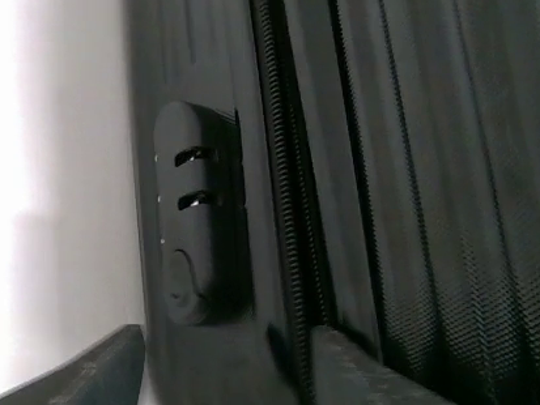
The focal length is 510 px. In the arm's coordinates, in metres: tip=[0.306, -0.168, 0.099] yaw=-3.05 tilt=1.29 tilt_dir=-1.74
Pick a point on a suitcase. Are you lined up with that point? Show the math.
Suitcase: pixel (398, 186)
Spot straight below the gripper: (226, 334)
Error right in the image ≈ 0.001 m
Error up in the image ≈ 0.026 m
Image right, in the arm's axes = (cos(yaw), sin(yaw)) = (cos(-3.05), sin(-3.05)) = (-0.996, -0.091)
Image up, in the arm's axes = (-sin(yaw), cos(yaw)) = (0.091, -0.996)
Move = error right × image right + error up × image up = 0.001 × (-0.996, -0.091) + 0.026 × (0.091, -0.996) = (0.001, -0.026) m
New position = tip + move = (0.306, -0.168) + (0.001, -0.026) = (0.307, -0.194) m
Length of the move = √(0.001² + (-0.026)²) = 0.026 m
Lined up (within 0.02 m)? 0.026 ≥ 0.02, so no
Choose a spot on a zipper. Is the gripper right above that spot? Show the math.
Zipper: pixel (305, 272)
Spot straight below the gripper: (226, 334)
Error right in the image ≈ 0.001 m
Error up in the image ≈ 0.012 m
Image right, in the arm's axes = (cos(yaw), sin(yaw)) = (cos(-3.05), sin(-3.05)) = (-0.996, -0.091)
Image up, in the arm's axes = (-sin(yaw), cos(yaw)) = (0.091, -0.996)
Move = error right × image right + error up × image up = 0.001 × (-0.996, -0.091) + 0.012 × (0.091, -0.996) = (0.000, -0.012) m
New position = tip + move = (0.306, -0.168) + (0.000, -0.012) = (0.306, -0.180) m
Length of the move = √(0.000² + (-0.012)²) = 0.012 m
Lined up (within 0.02 m)? 0.012 < 0.02, so yes
